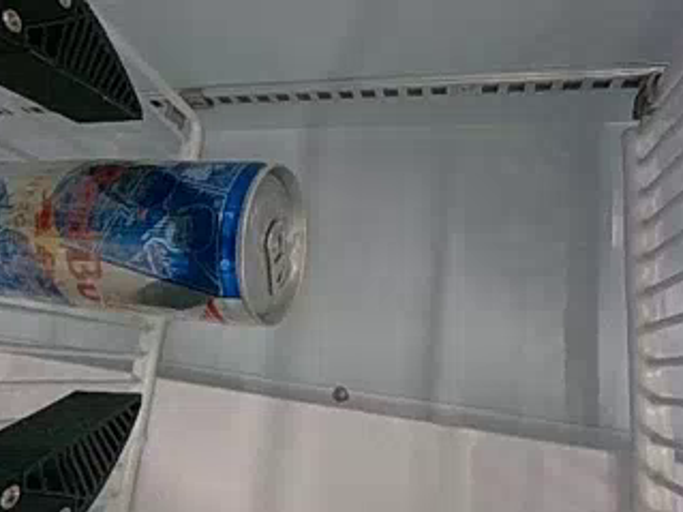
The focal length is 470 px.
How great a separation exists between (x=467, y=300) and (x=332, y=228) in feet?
0.325

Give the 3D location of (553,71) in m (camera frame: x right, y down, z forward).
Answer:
(0.113, -0.098, 0.254)

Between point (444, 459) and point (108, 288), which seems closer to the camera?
point (108, 288)

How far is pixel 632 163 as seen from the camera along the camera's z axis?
0.835 ft

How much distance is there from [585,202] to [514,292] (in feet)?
0.225

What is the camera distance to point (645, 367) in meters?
0.224

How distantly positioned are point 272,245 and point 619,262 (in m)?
0.227

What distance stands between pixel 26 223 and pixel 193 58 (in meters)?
0.174

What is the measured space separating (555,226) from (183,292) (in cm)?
23.6

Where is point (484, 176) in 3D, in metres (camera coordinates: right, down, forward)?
(0.091, -0.051, 0.303)

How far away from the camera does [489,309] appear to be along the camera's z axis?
11.28 inches

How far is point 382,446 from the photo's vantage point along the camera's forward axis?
26.0 centimetres

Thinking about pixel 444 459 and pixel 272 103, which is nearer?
pixel 444 459

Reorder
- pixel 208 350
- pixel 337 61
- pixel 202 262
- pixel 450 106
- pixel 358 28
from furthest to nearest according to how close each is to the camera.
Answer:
pixel 208 350 > pixel 450 106 > pixel 337 61 > pixel 358 28 > pixel 202 262

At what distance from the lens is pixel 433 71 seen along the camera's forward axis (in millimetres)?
265

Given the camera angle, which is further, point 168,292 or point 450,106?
point 450,106

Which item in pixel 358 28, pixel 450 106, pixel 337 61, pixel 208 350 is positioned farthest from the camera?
pixel 208 350

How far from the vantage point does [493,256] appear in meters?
0.293

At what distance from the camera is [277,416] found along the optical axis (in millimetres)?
276

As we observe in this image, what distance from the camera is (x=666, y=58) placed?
0.237 meters

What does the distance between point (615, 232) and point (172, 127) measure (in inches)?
11.35

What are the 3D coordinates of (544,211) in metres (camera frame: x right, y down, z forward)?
(0.123, -0.027, 0.291)

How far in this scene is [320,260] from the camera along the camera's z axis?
31.5 cm
